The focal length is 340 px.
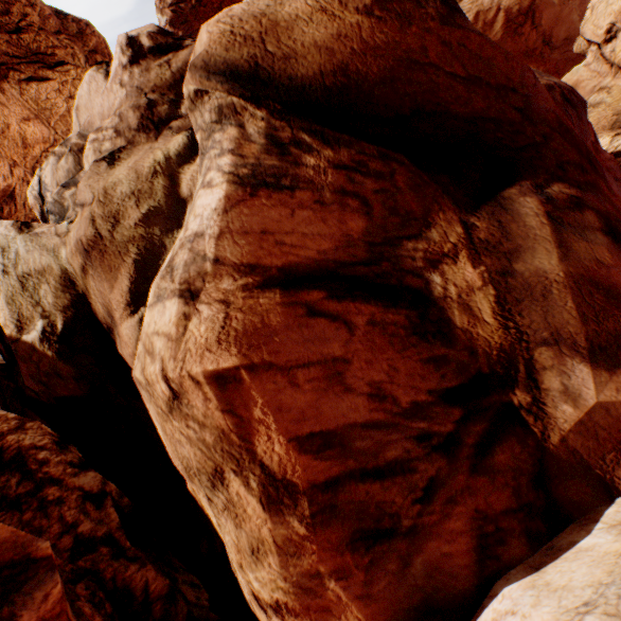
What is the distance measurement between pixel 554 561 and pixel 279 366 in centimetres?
351

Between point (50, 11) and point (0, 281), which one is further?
point (50, 11)

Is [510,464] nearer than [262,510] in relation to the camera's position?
No

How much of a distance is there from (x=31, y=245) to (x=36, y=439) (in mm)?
3949

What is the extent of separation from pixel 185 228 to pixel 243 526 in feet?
11.3

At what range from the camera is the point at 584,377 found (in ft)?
13.9

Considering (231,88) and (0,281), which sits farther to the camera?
(0,281)

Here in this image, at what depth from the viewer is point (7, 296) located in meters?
6.98

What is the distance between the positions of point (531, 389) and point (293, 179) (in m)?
4.22

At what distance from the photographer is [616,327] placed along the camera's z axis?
439 centimetres

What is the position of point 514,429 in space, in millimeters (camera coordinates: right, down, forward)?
(2631, 1538, 4480)

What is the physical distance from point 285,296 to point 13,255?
693cm

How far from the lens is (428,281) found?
4842 millimetres

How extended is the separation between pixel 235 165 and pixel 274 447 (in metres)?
3.56

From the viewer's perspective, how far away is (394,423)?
396 cm

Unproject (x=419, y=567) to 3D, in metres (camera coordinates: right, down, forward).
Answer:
(1.16, 2.76, 3.73)

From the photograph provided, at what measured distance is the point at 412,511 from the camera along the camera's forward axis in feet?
12.2

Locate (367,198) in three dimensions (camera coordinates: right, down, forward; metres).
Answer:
(0.83, -1.65, 4.98)

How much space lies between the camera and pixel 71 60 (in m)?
23.5

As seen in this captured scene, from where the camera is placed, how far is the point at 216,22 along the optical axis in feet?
17.0

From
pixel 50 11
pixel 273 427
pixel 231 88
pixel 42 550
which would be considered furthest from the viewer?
pixel 50 11

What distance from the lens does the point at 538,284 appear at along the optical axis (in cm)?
463

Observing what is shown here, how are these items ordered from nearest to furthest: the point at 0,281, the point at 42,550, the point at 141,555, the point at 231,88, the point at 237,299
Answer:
1. the point at 237,299
2. the point at 42,550
3. the point at 231,88
4. the point at 141,555
5. the point at 0,281
